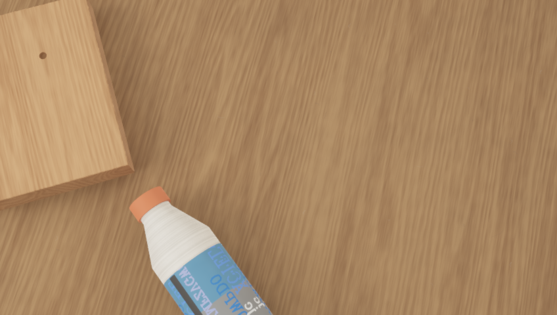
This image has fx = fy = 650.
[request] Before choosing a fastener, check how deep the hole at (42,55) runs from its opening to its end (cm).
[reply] 0.4 cm
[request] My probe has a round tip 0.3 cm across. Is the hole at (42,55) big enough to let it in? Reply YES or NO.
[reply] YES
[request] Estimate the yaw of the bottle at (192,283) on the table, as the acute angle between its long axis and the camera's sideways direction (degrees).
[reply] 53 degrees
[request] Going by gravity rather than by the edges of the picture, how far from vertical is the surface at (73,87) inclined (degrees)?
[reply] 90 degrees
